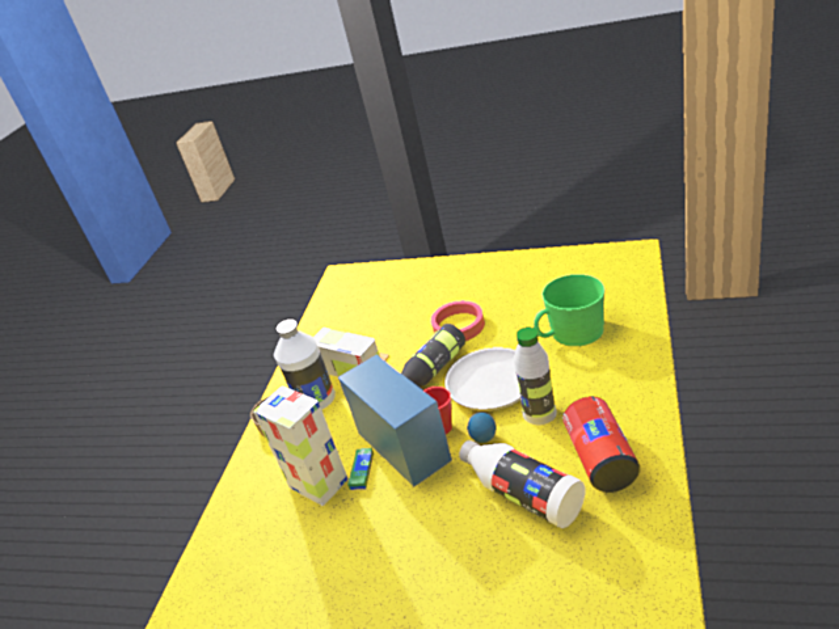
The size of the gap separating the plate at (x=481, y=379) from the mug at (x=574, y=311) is 1.6in.
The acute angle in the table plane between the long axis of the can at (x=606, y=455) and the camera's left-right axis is 82°.
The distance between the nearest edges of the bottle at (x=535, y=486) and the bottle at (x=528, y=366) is 3.3in.
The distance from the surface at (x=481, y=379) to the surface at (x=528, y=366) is 6.9in.
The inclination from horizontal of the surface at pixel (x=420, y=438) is 90°.
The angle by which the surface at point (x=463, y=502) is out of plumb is 90°.
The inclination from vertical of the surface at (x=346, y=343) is 89°.
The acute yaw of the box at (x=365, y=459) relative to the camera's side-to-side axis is 83°.
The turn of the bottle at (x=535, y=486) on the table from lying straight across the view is 43°.
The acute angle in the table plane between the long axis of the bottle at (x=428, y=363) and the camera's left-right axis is 52°.
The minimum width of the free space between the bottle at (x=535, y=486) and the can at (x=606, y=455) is 0.5in.
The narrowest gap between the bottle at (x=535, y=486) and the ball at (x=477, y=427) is 0.8in.
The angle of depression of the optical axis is 35°.
